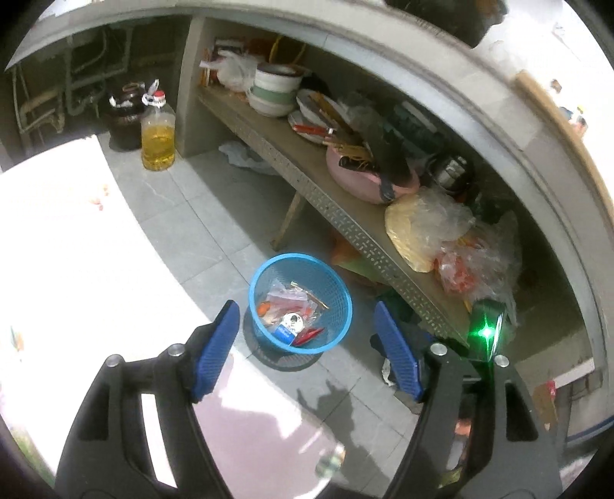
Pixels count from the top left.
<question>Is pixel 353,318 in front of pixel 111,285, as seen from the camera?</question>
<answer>no</answer>
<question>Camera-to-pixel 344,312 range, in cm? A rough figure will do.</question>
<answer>I'd estimate 57 centimetres.</answer>
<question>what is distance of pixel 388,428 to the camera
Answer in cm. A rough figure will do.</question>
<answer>59 centimetres, roughly.</answer>
